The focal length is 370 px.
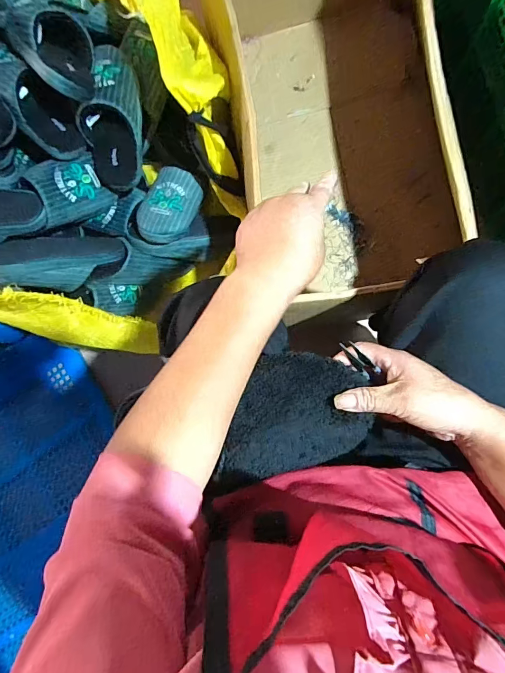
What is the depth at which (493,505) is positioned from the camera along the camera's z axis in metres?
0.350

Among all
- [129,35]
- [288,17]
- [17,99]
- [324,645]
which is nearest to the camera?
[324,645]

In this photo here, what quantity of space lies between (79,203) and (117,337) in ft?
0.944

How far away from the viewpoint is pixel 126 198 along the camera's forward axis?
29.86 inches

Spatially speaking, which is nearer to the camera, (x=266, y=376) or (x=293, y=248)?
(x=293, y=248)

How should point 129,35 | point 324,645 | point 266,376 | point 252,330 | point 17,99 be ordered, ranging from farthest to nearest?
point 129,35
point 17,99
point 266,376
point 252,330
point 324,645

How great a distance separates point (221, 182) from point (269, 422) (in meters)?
0.529

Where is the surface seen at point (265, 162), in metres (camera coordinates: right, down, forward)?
(0.029, -0.406, 0.870)

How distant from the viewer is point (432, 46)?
1.889 ft

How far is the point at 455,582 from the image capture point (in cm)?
23.8

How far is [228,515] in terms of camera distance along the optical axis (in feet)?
1.139

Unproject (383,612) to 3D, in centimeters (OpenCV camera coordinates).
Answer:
(7.3, 15.3, 20.7)

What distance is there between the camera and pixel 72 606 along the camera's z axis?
207mm

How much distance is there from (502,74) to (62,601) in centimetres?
91.6

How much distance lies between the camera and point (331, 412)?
1.176 ft

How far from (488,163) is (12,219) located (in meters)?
0.942

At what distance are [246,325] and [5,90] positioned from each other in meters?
0.660

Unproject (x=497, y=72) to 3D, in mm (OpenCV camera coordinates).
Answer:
(430, -464, 655)

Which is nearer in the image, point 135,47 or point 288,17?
point 135,47

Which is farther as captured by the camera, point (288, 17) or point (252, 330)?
point (288, 17)

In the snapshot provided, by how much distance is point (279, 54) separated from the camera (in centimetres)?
87.6

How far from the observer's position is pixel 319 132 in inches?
33.24

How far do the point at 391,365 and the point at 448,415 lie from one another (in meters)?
0.065
